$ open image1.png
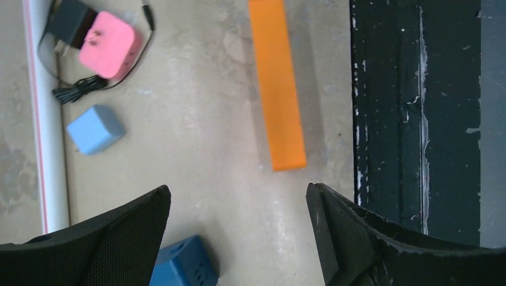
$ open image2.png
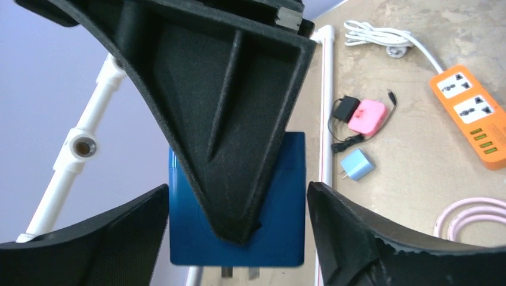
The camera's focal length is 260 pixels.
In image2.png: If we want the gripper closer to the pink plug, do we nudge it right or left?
right
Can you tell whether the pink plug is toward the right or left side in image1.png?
left
